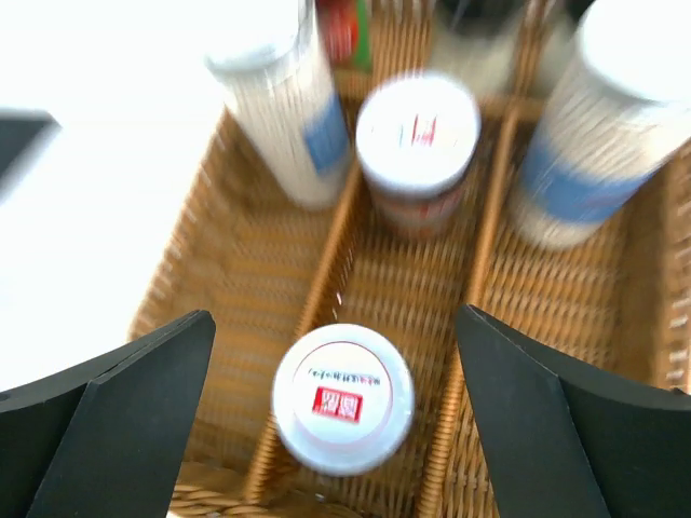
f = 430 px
**distance from camera to the spot at pixel [108, 91]? Use cm.**
40.1 cm

**distance from camera to the spot at pixel [293, 122]? Use cm.**
22.1 cm

**distance from camera to the spot at pixel [571, 245]? Use cm.**
27.0 cm

**distance from camera to the spot at pixel [136, 142]? Use cm.**
37.5 cm

**distance from camera to the spot at pixel [1, 247]? Use cm.**
36.5 cm

**distance from camera to the spot at pixel [31, 68]? Use cm.**
42.8 cm

**How far from the camera would you say the spot at pixel [564, 137] is? Use cm.**
19.0 cm

